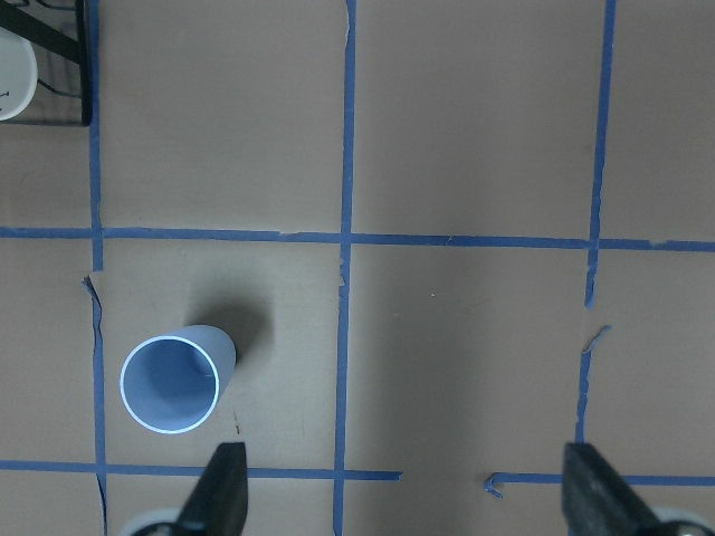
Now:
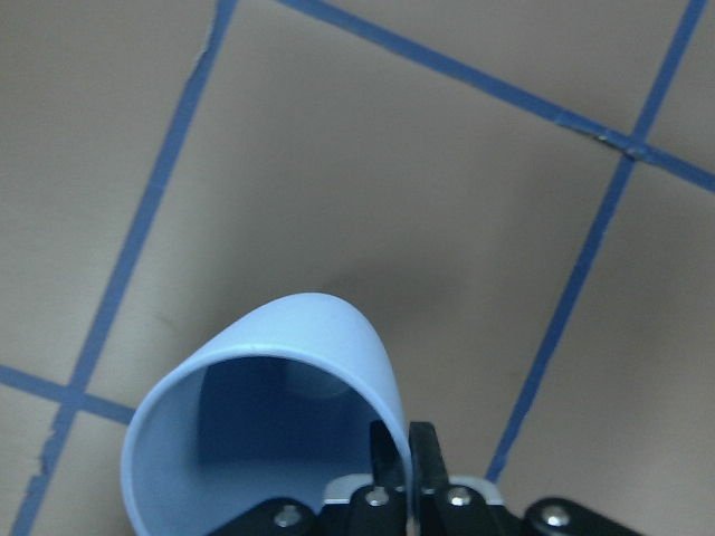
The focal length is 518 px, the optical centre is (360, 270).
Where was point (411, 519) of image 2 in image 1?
on the gripper
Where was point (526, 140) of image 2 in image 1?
out of view
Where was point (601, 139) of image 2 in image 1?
out of view
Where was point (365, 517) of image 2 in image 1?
on the gripper
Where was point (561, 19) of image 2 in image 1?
out of view
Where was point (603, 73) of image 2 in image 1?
out of view
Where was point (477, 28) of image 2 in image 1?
out of view
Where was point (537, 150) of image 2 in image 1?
out of view
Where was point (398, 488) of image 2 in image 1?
on the gripper
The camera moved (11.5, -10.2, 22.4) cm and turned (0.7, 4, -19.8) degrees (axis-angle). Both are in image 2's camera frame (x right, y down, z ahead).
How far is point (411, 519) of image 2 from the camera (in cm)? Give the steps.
In image 1: it moves with the camera, so can't triangulate
Estimated depth ≈ 13.5 cm
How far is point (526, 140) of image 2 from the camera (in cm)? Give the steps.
In image 1: out of view, so can't triangulate
Estimated depth ≈ 29.4 cm
